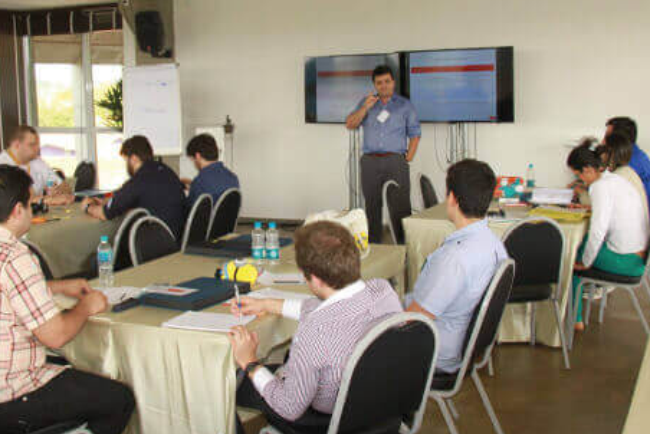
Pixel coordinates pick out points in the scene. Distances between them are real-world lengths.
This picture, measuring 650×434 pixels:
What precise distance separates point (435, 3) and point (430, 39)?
0.37 meters

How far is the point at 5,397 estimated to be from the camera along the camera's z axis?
7.53ft

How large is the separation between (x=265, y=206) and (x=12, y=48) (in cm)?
459

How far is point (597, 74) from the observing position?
726 centimetres

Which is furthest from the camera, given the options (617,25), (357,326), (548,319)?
(617,25)

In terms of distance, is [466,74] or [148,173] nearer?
[148,173]

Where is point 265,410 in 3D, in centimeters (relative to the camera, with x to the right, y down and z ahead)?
(-20, 64, 247)

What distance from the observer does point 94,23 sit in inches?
393

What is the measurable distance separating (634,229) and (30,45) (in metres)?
9.08

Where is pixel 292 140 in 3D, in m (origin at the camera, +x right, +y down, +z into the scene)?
(-0.38, -0.91, 8.79)

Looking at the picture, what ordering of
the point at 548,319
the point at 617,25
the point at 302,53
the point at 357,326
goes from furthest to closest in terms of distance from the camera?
1. the point at 302,53
2. the point at 617,25
3. the point at 548,319
4. the point at 357,326

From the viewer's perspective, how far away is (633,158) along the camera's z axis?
514 centimetres

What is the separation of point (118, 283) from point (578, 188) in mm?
3478

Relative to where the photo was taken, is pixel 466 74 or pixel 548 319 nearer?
pixel 548 319

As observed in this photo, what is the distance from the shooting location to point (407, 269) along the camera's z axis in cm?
471

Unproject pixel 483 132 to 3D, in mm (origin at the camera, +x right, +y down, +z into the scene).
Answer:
(1652, -876, 7806)

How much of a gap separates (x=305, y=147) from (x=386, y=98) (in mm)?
2062

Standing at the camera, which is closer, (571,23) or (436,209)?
(436,209)

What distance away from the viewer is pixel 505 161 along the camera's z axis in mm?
7745

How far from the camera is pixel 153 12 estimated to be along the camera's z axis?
29.1ft

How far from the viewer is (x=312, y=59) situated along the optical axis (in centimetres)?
835

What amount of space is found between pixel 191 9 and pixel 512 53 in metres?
3.97

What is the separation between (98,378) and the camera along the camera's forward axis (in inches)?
98.2
